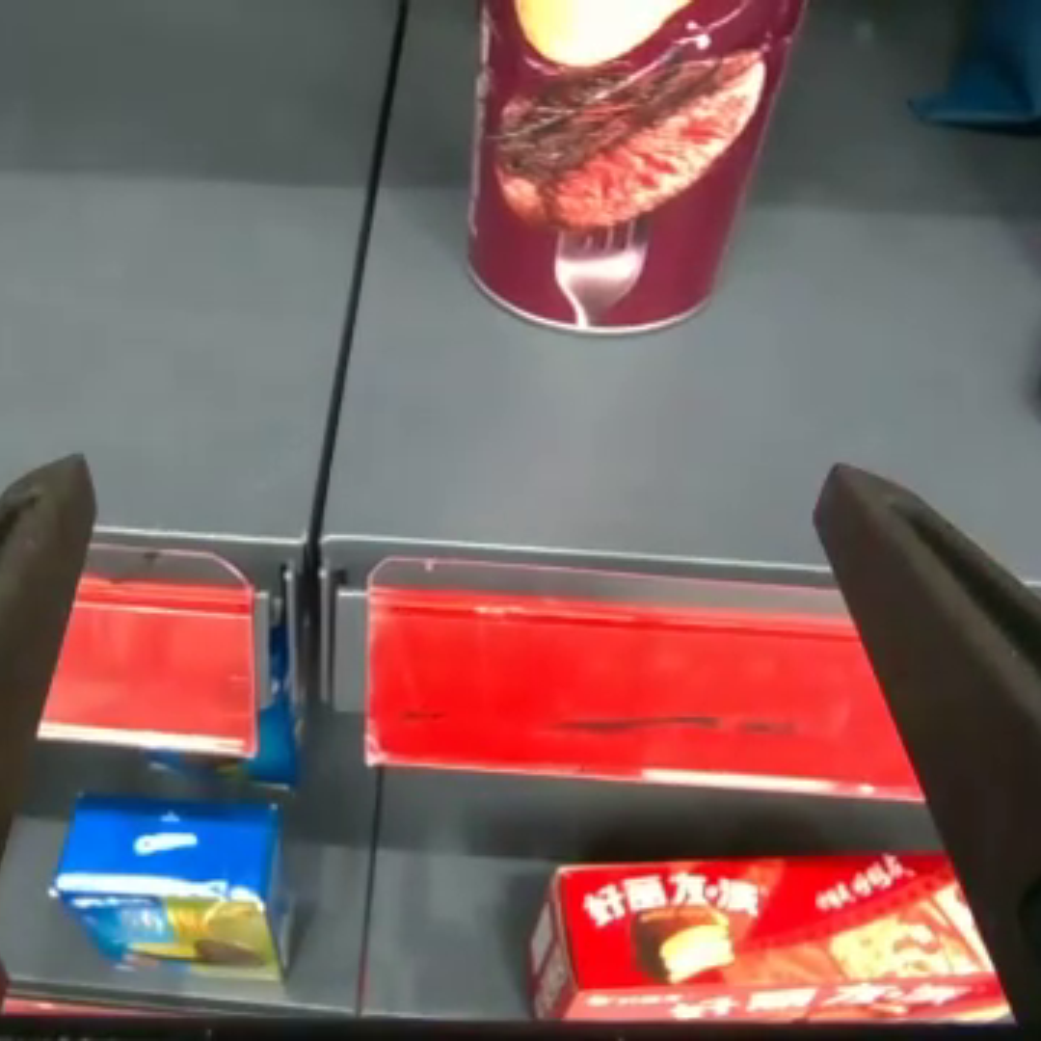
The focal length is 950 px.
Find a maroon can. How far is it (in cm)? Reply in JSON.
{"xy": [626, 85], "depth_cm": 20.1}
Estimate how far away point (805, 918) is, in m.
0.460
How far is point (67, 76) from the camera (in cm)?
33.3
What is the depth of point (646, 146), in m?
0.211
